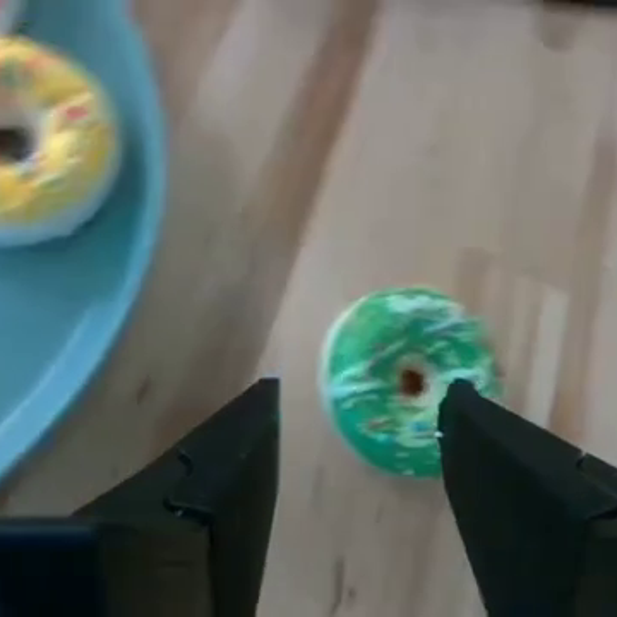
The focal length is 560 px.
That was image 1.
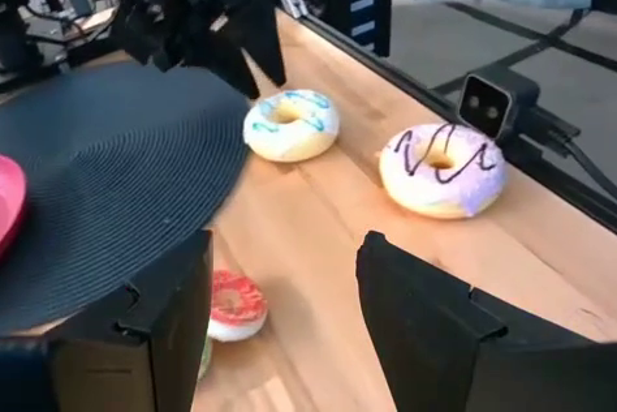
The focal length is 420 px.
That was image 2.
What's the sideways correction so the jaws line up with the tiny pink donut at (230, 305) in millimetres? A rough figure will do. left 24
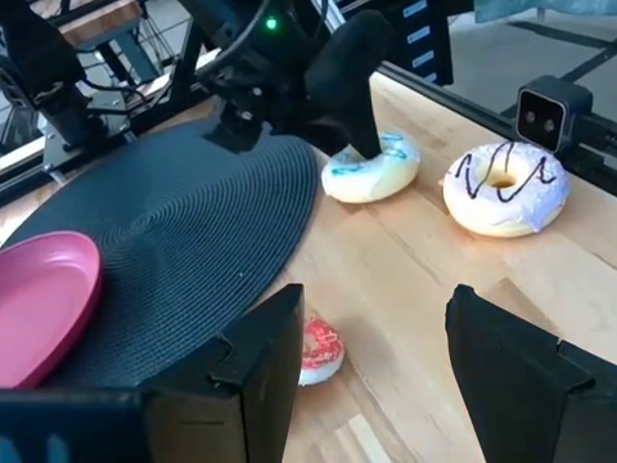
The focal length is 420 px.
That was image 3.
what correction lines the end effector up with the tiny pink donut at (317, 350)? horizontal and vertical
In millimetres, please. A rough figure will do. left 26, down 95
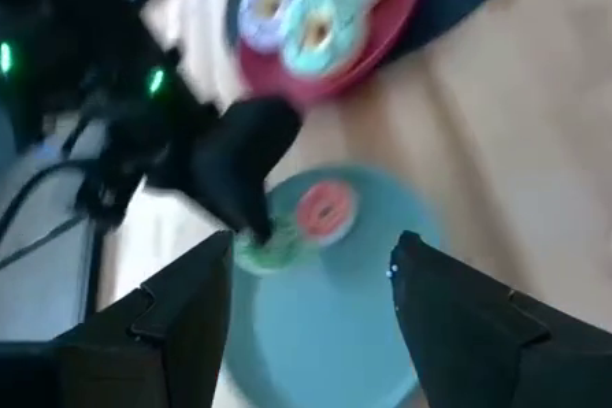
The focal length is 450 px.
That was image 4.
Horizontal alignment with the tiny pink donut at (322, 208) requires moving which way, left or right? right
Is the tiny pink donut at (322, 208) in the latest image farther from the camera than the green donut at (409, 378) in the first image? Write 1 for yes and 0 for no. 1
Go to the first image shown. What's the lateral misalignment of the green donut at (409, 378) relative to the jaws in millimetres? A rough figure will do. right 12
